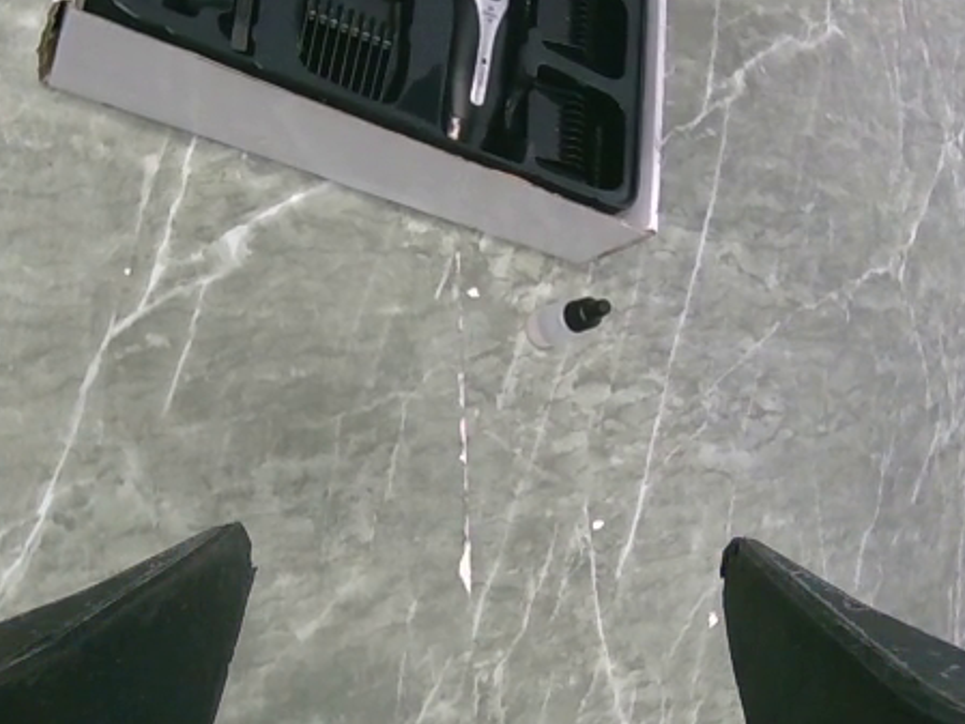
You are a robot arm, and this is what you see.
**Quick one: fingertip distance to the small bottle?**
30.8 cm

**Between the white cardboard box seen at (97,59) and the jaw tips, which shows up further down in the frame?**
the jaw tips

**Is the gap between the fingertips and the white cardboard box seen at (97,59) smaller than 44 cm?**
yes

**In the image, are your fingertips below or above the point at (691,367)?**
below

